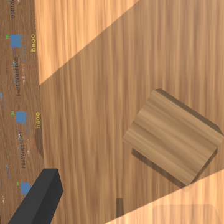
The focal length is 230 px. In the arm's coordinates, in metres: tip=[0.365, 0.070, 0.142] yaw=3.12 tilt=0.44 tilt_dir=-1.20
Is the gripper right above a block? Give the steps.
Block: pixel (173, 136)
Spot straight below the gripper: (178, 139)
Error right in the picture: about -0.004 m
Error up in the picture: about 0.003 m
Picture right, in the arm's axes = (cos(yaw), sin(yaw)) = (cos(3.12), sin(3.12)) = (-1.000, 0.022)
Picture up, in the arm's axes = (-sin(yaw), cos(yaw)) = (-0.022, -1.000)
Move = error right * picture right + error up * picture up = -0.004 * (-1.000, 0.022) + 0.003 * (-0.022, -1.000) = (0.004, -0.003) m
Goal = tip + move = (0.365, 0.070) + (0.004, -0.003) = (0.369, 0.067) m
Length of the move = sqrt(0.004^2 + (-0.003)^2) = 0.005 m
Lined up (within 0.02 m)? 0.005 < 0.02, so yes
